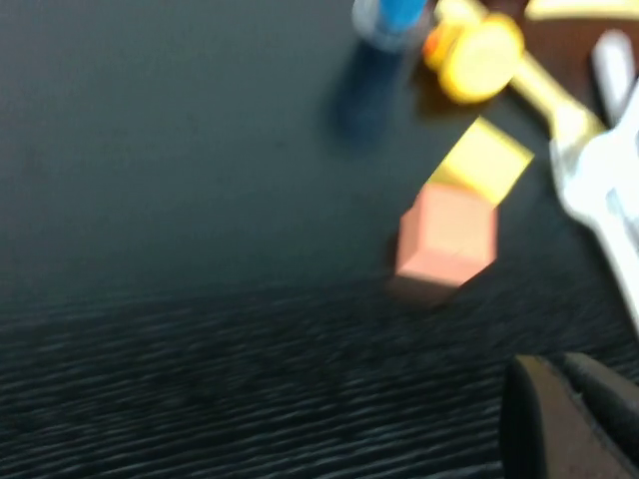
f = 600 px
[INFO] lens-to-orange cube at (446, 240) distance: 28.3 centimeters
[INFO] lens-to-spot at (262, 333) distance: 28.3 centimeters
[INFO] lens-to-spot at (29, 275) distance: 28.0 centimeters
[INFO] lens-to-spot at (307, 162) distance: 32.5 centimeters
[INFO] lens-to-spot at (553, 212) distance: 33.9 centimeters
[INFO] lens-to-spot at (159, 163) distance: 31.0 centimeters
